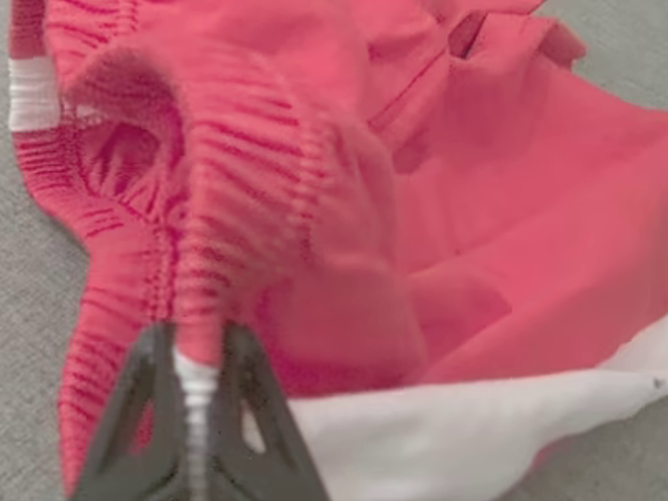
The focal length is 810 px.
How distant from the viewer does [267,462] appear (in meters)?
0.08

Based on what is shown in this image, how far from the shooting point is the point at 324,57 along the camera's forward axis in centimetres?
16.6

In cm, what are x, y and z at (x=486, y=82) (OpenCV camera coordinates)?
(4.7, -5.3, 27.2)

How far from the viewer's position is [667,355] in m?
0.24

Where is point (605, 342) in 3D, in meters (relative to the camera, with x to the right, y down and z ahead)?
(0.071, 0.025, 0.230)

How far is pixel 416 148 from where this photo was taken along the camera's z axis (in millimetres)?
252

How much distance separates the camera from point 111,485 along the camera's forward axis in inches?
3.03

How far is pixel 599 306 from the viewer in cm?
22.8

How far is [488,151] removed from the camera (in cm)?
27.3

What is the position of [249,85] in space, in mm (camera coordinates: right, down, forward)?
(-12, -24, 118)

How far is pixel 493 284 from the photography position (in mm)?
219

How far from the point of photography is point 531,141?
0.930ft

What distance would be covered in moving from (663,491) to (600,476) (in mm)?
19

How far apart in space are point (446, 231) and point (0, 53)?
16.0 centimetres
